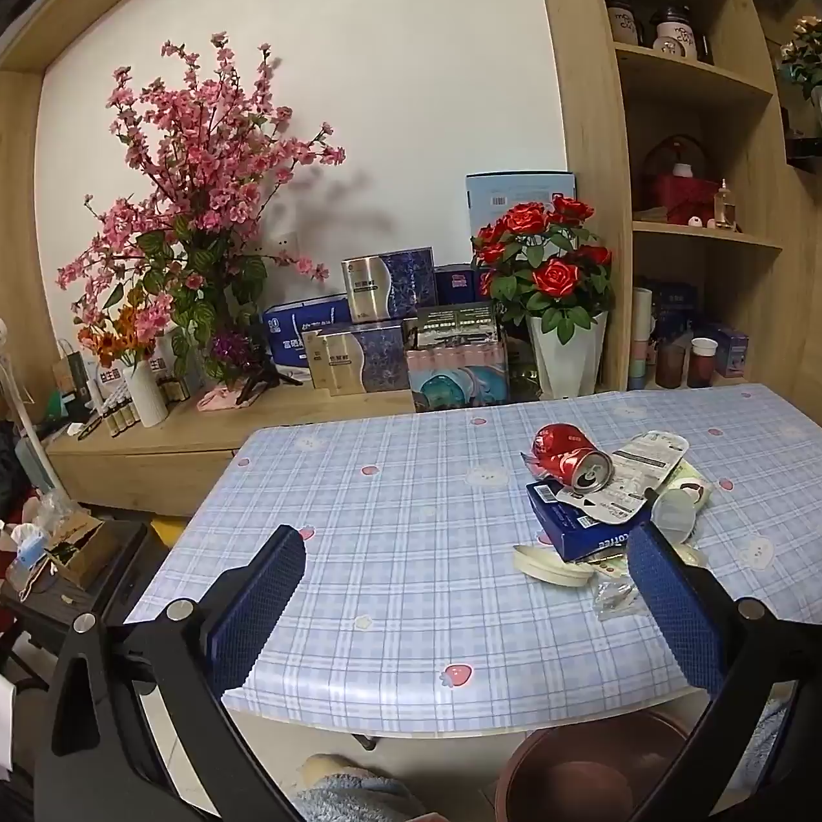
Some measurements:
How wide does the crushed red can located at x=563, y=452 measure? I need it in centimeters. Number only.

10.6

